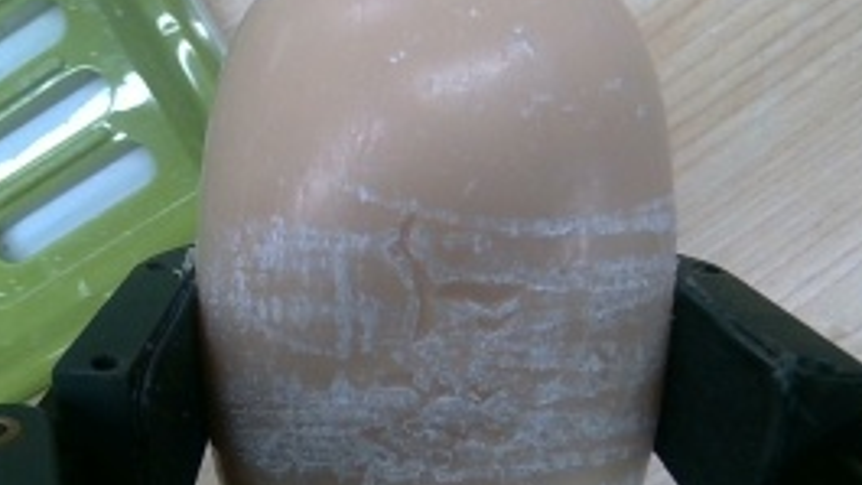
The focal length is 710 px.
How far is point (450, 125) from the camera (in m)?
0.063
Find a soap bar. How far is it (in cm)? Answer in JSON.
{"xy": [440, 262], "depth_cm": 6.5}
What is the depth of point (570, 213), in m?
0.065
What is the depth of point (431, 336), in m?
0.067
